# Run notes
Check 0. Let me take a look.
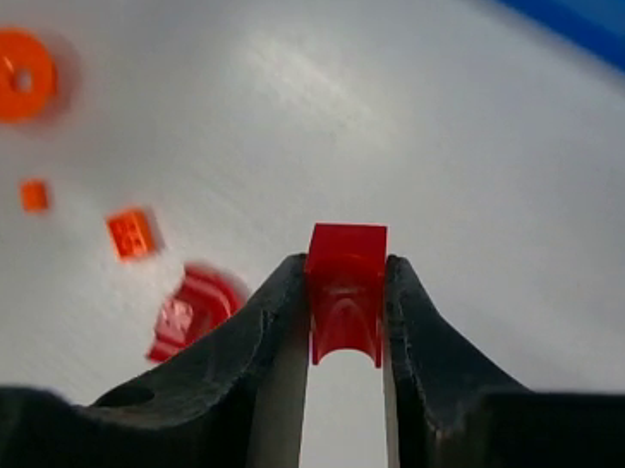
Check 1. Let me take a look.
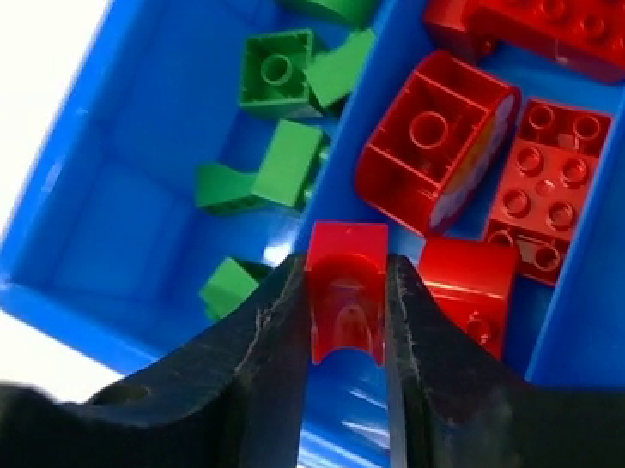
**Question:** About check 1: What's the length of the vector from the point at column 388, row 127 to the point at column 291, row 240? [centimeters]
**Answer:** 7.4 centimeters

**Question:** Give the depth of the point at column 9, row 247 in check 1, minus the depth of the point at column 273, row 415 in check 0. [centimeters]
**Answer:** 16.6 centimeters

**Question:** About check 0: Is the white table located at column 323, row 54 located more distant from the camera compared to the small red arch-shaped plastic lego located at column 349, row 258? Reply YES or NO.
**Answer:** YES

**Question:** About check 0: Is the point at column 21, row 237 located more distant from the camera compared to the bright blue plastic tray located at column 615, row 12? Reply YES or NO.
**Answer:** YES

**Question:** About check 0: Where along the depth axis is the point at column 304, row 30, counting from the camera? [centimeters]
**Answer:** 33.4 centimeters

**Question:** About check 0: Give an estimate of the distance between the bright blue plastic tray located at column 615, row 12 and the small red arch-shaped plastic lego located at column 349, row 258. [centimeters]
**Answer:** 18.7 centimeters

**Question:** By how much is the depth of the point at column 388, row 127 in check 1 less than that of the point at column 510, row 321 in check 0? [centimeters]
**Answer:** 8.9 centimeters

